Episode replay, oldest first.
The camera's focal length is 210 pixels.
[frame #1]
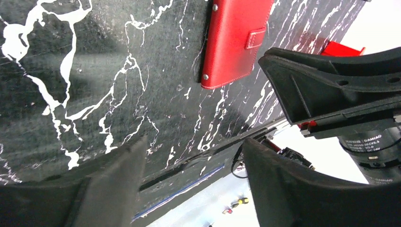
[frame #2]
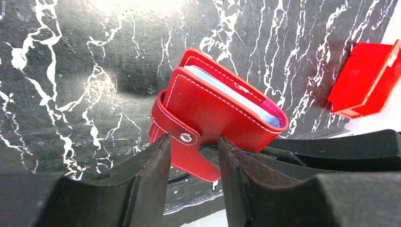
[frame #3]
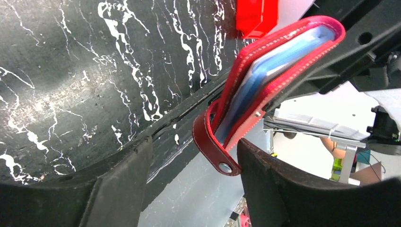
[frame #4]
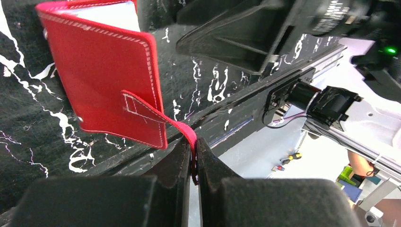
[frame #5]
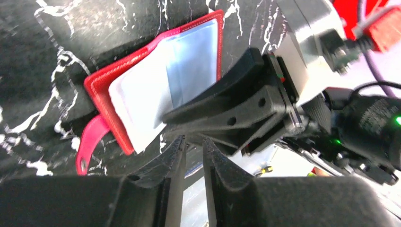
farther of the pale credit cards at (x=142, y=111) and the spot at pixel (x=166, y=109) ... the spot at pixel (x=166, y=109)
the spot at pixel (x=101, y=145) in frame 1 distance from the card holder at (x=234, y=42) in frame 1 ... 0.171 m
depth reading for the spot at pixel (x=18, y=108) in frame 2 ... 0.219 m
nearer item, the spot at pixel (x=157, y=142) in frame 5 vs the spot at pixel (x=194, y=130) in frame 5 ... the spot at pixel (x=194, y=130) in frame 5
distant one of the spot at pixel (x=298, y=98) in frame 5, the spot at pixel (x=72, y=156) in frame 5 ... the spot at pixel (x=72, y=156) in frame 5
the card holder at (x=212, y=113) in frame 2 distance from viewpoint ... 0.130 m
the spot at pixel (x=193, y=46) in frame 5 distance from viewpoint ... 0.209 m
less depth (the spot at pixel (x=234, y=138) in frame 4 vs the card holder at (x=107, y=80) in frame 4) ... the card holder at (x=107, y=80) in frame 4
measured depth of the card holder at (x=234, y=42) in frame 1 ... 0.217 m
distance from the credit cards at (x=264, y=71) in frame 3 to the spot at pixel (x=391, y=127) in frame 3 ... 0.474 m
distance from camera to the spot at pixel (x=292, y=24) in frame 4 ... 0.154 m
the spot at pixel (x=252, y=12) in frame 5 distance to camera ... 0.263 m
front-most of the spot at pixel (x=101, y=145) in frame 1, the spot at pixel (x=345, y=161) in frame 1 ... the spot at pixel (x=101, y=145) in frame 1
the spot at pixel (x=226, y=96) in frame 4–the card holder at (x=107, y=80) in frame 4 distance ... 0.248 m
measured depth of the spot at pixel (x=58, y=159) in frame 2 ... 0.259 m
